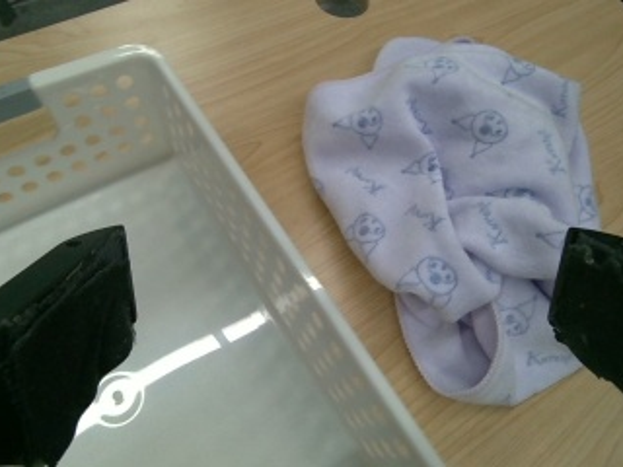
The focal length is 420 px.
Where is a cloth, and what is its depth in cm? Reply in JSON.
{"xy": [444, 144], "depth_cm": 25.8}
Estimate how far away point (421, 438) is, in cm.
15.5
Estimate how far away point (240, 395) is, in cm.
23.3
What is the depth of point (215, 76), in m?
0.330
